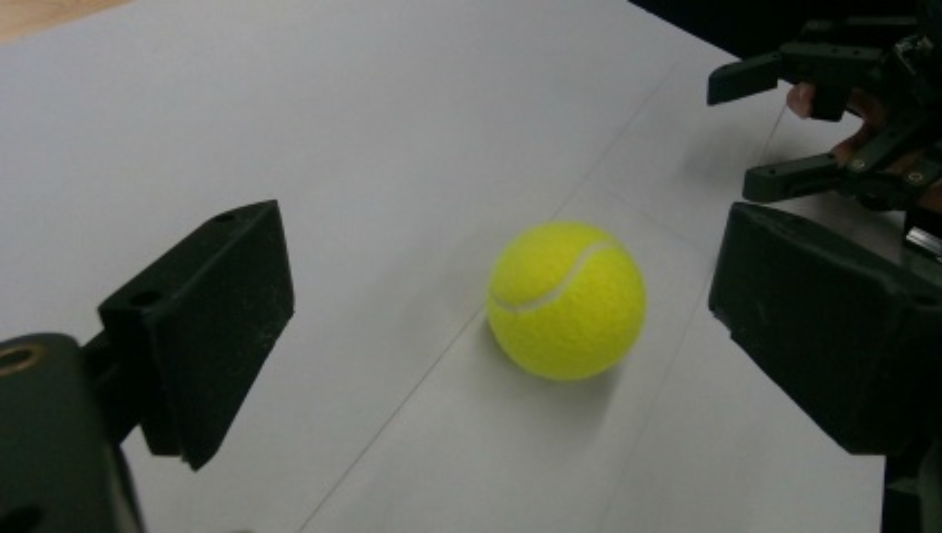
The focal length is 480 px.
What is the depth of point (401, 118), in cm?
29.6
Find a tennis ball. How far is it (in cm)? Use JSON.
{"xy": [567, 283], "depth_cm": 17.7}
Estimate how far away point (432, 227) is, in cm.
25.5
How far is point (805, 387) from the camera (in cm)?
7.5
